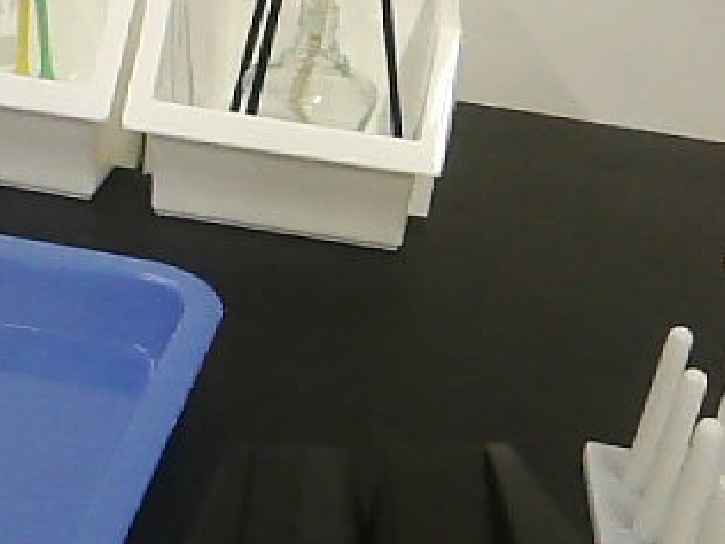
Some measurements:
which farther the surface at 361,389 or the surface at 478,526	the surface at 361,389
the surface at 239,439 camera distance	17 inches
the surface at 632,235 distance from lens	25 inches
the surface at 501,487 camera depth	4 inches
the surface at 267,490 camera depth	4 inches
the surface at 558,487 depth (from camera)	17 inches
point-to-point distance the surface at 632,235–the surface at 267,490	22 inches
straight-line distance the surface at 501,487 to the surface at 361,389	14 inches
